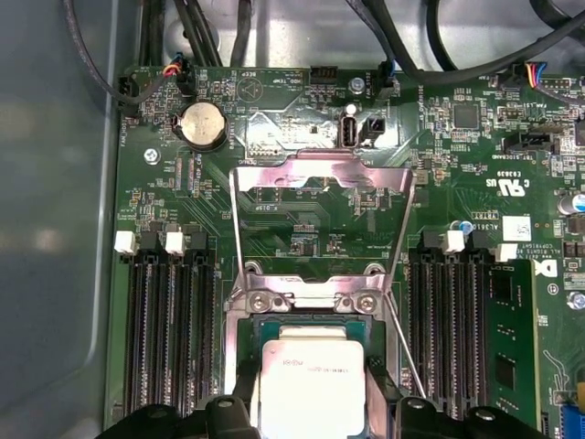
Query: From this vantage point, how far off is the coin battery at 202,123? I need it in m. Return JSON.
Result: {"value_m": 0.163}
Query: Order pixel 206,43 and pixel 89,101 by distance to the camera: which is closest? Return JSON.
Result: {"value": "pixel 89,101"}
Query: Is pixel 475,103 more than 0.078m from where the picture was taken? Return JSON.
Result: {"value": true}
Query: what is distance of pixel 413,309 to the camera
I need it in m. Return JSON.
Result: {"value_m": 0.160}
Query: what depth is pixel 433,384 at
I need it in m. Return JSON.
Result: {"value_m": 0.157}
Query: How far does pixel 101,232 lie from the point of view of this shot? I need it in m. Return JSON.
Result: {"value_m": 0.157}
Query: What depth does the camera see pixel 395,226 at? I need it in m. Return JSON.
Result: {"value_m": 0.165}
